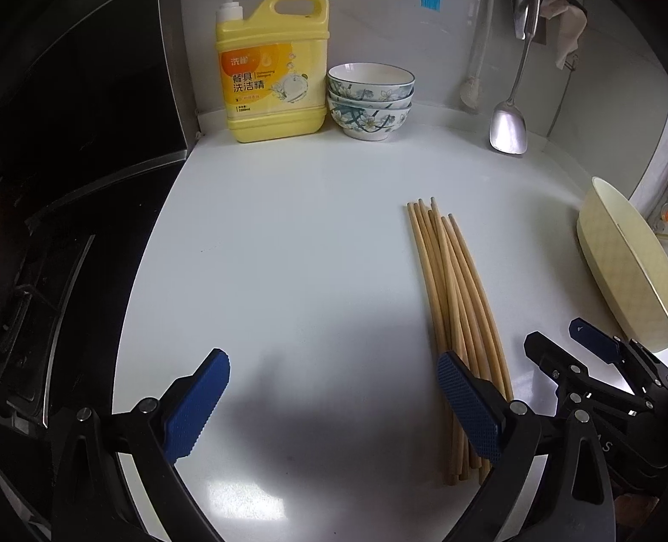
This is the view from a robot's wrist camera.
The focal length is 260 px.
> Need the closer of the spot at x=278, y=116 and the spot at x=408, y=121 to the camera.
the spot at x=278, y=116
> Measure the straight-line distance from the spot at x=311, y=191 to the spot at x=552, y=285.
27.2 cm
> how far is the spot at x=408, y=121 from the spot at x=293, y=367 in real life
43.5 cm
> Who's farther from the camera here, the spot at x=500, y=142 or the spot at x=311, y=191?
the spot at x=500, y=142
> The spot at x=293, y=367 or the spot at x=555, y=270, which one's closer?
the spot at x=293, y=367
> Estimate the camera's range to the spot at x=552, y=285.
19.9 cm
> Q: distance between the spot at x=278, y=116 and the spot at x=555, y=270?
38.5 cm
